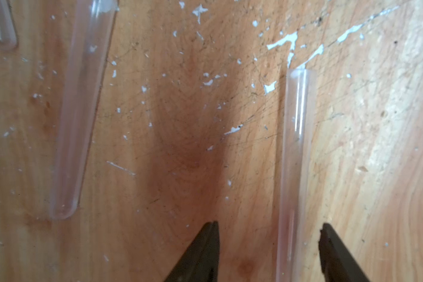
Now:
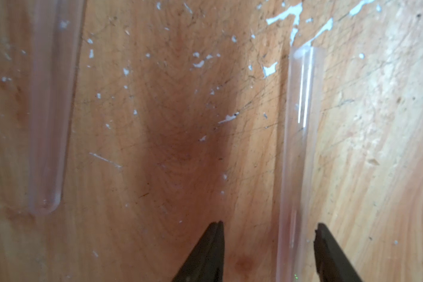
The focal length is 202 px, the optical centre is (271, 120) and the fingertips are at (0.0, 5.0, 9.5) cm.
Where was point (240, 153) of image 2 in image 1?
[244, 161]
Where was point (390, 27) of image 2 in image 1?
[372, 51]
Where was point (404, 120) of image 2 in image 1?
[388, 131]
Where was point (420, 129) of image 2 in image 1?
[402, 139]
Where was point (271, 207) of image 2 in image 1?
[272, 211]
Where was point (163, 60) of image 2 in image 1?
[177, 79]
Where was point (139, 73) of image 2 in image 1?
[155, 90]
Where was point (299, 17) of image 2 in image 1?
[294, 43]
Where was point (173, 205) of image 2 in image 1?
[181, 210]
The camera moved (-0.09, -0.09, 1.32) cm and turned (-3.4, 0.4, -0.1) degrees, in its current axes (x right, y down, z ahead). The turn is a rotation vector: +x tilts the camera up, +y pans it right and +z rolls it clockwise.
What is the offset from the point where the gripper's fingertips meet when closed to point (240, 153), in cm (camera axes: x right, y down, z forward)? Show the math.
Same point in image 1: (244, 161)
Lens distortion: small
Corrected for the turn = (244, 161) rotated by (3.4, -0.4, 0.1) degrees = (243, 149)
Shift in y = 149 − 153 = -4 px, too small to triangulate
Depth by eye ≈ 10.7 cm
Right of the camera ≈ -1.6 cm
Down from the camera ≈ 1.6 cm
From the fingertips = (right, down, depth) − fingertips = (-1.6, 1.6, 10.7) − (0.0, 5.0, 9.5) = (-1.6, -3.4, 1.2) cm
If I closed now, would that point be between the fingertips? no
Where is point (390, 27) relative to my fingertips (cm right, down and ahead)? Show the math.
Same point in image 1: (372, 51)
Lens distortion: small
Corrected for the turn = (372, 51) rotated by (3.4, -0.4, 0.1) degrees = (373, 38)
Shift in x = 373 − 390 = -17 px
Pixels from centre = 373 − 271 = 102 px
Depth = (focal length × move right − pixels from centre × move ahead) ÷ shift = (202 × (-0.09) − 102 × 1.32) ÷ (-17) = (-18.18 − 134.64) ÷ (-17) = -152.82 ÷ (-17) = 9.0 cm
Right of the camera ≈ 5.3 cm
Down from the camera ≈ -3.9 cm
From the fingertips = (right, down, depth) − fingertips = (5.3, -3.9, 9.0) − (0.0, 5.0, 9.5) = (5.3, -8.9, -0.5) cm
If I closed now, would that point be between the fingertips? no
